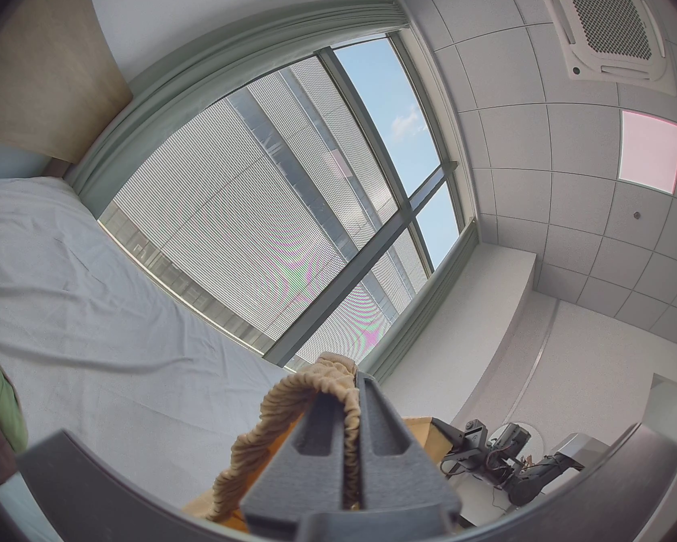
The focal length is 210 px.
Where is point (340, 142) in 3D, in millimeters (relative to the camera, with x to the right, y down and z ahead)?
(6, -902, 1328)

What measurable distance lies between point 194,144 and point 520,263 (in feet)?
10.698

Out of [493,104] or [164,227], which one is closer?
[164,227]

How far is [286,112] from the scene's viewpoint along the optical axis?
1064mm

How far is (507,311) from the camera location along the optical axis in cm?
180.1

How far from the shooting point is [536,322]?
2.076 meters

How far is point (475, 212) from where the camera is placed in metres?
2.255

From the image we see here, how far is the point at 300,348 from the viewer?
1.456 metres

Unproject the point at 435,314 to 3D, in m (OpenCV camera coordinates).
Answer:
(1.114, 0.503, 2.230)

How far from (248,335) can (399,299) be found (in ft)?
4.634

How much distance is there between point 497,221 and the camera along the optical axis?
2.148 m

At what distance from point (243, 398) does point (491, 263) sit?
2855 mm

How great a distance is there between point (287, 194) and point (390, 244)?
2.934 ft

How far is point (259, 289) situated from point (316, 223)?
1.886 feet

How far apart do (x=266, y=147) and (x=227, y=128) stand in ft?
0.818

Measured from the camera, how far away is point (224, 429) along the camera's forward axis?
0.473 m

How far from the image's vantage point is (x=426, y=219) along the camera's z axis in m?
2.018

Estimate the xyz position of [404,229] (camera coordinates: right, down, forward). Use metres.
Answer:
(0.565, -0.352, 1.721)

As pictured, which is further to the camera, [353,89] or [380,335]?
[380,335]

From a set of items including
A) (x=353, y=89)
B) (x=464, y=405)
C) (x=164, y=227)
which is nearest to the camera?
(x=164, y=227)

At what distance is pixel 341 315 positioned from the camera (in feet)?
5.314

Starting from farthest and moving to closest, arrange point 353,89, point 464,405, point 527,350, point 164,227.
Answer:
point 527,350, point 464,405, point 353,89, point 164,227

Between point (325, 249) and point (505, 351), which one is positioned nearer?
point (325, 249)
